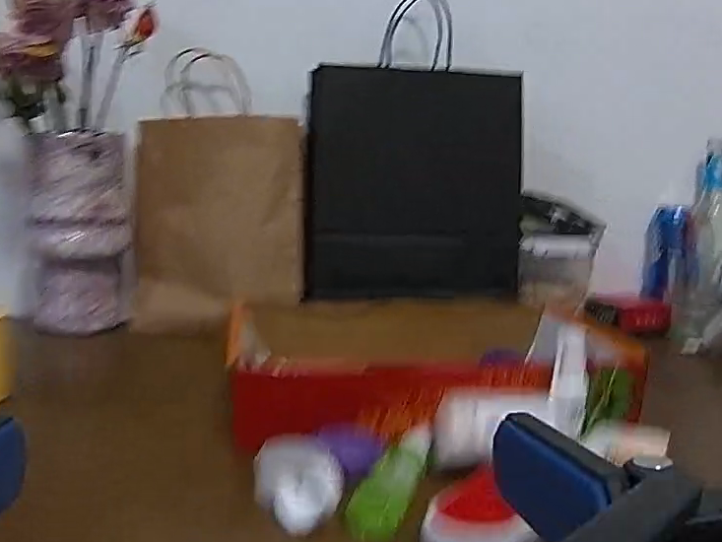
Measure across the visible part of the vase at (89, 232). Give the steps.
Physical size ≈ 12.0 cm
Edge pixels: (31, 235), (130, 230)
Size in the image = √((130 - 31)² + (235 - 230)²) = 99 px
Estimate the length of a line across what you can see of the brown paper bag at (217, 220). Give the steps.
Physical size ≈ 25.8 cm
Edge pixels: (216, 326), (219, 114)
Size in the image = √((219 - 216)² + (326 - 114)²) = 212 px
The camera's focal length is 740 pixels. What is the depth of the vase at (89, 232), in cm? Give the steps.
Depth = focal length · physical size / size in the image = 740 · 12.0 / 99 = 89.7 cm
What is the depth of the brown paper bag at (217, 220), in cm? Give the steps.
Depth = focal length · physical size / size in the image = 740 · 25.8 / 212 = 90.1 cm
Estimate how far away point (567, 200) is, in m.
0.953
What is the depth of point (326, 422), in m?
0.517
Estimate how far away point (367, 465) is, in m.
0.466
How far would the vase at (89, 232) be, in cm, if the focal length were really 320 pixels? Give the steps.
Depth = focal length · physical size / size in the image = 320 · 12.0 / 99 = 38.8 cm
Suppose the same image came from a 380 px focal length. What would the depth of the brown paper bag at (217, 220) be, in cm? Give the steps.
Depth = focal length · physical size / size in the image = 380 · 25.8 / 212 = 46.2 cm
